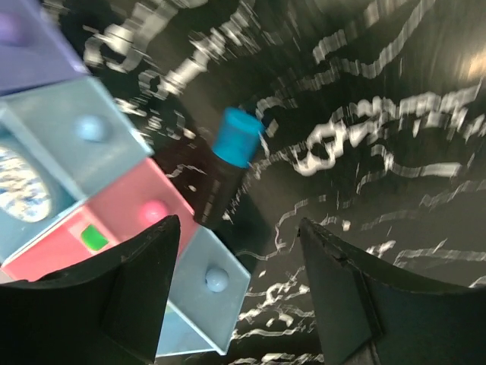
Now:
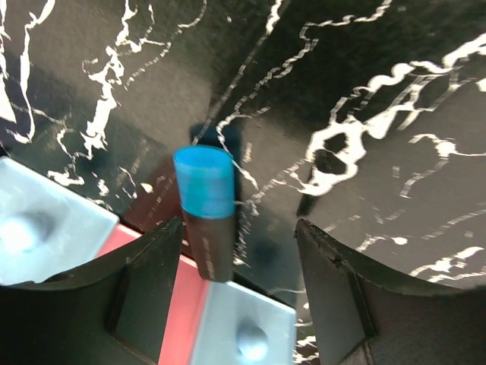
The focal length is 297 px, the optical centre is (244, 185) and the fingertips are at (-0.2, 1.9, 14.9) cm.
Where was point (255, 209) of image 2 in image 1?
[259, 173]
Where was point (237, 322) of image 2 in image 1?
[209, 261]
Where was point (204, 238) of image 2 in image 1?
[216, 180]
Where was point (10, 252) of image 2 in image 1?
[76, 135]
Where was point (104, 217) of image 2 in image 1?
[143, 147]
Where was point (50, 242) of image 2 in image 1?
[107, 143]
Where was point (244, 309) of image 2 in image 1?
[215, 257]
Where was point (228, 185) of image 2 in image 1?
[252, 144]
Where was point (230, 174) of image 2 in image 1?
[256, 137]
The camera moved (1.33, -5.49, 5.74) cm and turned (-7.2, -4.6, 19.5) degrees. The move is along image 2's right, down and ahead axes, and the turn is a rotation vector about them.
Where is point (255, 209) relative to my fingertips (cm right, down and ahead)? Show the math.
In image 1: (259, 173)
Lens distortion: small
With the camera's turn undone = (259, 173) rotated by (7.2, 4.6, -19.5) degrees = (272, 127)
Parallax in y = 127 - 209 = -82 px
Pixels from centre = 127 - 185 = -58 px
Depth = (focal length · move down - pixels from centre · move ahead) / parallax = (297 · (-5.49) - (-58) · 5.74) / (-82) = (-1630.53 - (-332.92)) / (-82) = -1297.61 / (-82) = 15.8 cm
Right of the camera = (x - centre x) · depth / focal length = (255 - 244) · 15.8 / 297 = 0.6 cm
Down from the camera = (y - centre y) · depth / focal length = (209 - 185) · 15.8 / 297 = 1.3 cm
Offset = (right, down, depth) - fingertips = (0.6, 1.3, 15.8) - (-0.2, 1.9, 14.9) = (0.8, -0.6, 0.9) cm
Between the fingers? maybe
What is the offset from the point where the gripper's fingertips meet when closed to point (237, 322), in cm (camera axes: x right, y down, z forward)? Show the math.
In image 1: (209, 261)
Lens distortion: small
With the camera's turn undone = (209, 261) rotated by (7.2, 4.6, -19.5) degrees = (254, 226)
Parallax in y = 226 - 322 = -96 px
Pixels from centre = 226 - 185 = 41 px
Depth = (focal length · move down - pixels from centre · move ahead) / parallax = (297 · (-5.49) - 41 · 5.74) / (-96) = (-1630.53 - 235.34) / (-96) = -1865.87 / (-96) = 19.4 cm
Right of the camera = (x - centre x) · depth / focal length = (237 - 244) · 19.4 / 297 = -0.5 cm
Down from the camera = (y - centre y) · depth / focal length = (322 - 185) · 19.4 / 297 = 8.9 cm
Offset = (right, down, depth) - fingertips = (-0.5, 8.9, 19.4) - (-0.2, 1.9, 14.9) = (-0.3, 7.0, 4.5) cm
Between the fingers? no
